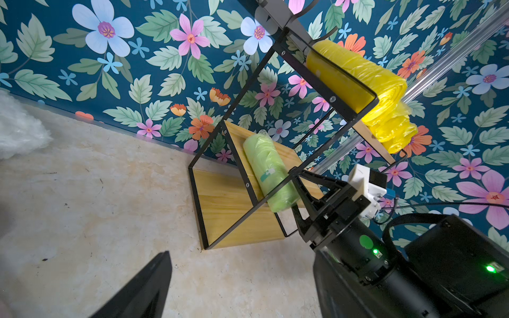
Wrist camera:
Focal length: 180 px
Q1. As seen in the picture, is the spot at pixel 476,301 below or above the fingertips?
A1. below

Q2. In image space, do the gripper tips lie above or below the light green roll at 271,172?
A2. below

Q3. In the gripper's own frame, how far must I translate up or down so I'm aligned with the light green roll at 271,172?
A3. 6.2 centimeters down

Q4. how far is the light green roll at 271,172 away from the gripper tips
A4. approx. 20.5 centimeters

